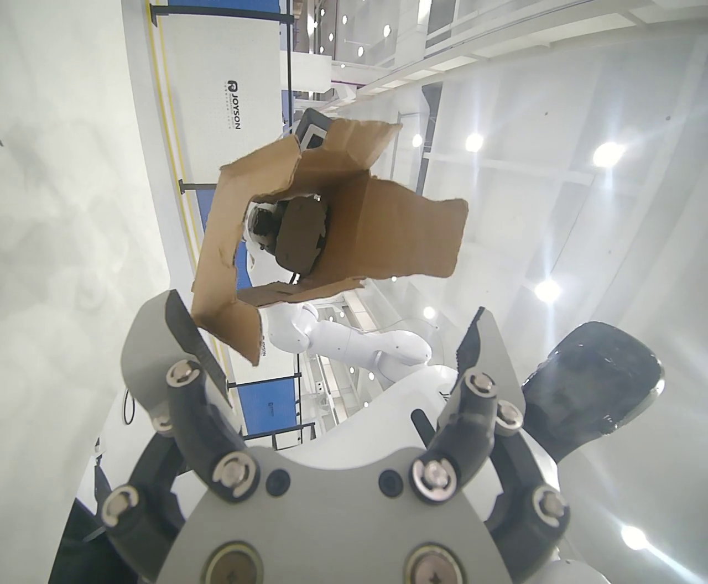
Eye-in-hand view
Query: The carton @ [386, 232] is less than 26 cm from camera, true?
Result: yes
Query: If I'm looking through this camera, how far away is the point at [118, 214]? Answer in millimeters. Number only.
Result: 410
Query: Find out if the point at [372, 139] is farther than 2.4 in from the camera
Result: yes
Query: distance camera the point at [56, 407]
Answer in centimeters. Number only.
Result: 25.5
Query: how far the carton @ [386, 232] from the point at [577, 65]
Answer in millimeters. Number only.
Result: 5123
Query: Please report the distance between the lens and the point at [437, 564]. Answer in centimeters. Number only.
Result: 4.5
